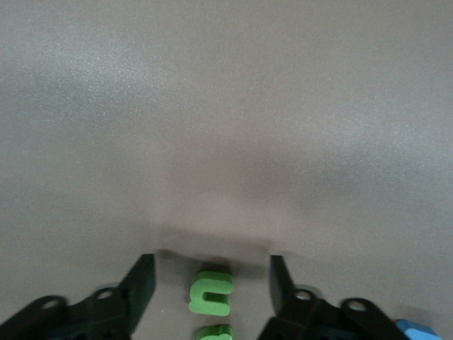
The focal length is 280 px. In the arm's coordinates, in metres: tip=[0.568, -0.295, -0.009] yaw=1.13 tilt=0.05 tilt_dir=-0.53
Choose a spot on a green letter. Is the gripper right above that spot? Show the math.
Green letter: pixel (211, 292)
Where the gripper would land: (211, 276)
Error right in the picture ≈ 0.000 m
Error up in the picture ≈ -0.009 m
Picture right, in the arm's axes = (cos(yaw), sin(yaw)) = (cos(1.13), sin(1.13)) = (0.427, 0.904)
Picture up, in the arm's axes = (-sin(yaw), cos(yaw)) = (-0.904, 0.427)
Move = error right × picture right + error up × picture up = 0.000 × (0.427, 0.904) + (-0.009) × (-0.904, 0.427) = (0.008, -0.004) m
Goal = tip + move = (0.568, -0.295) + (0.008, -0.004) = (0.576, -0.299) m
Distance to move = √(0.008² + (-0.004)²) = 0.009 m
Lined up (within 0.02 m)? 0.009 < 0.02, so yes
